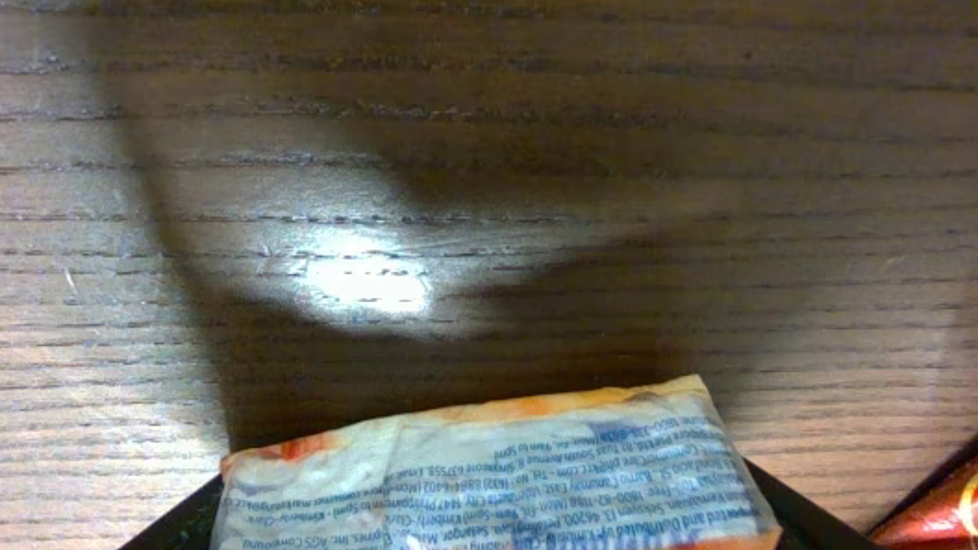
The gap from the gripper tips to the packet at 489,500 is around 2.3 centimeters.
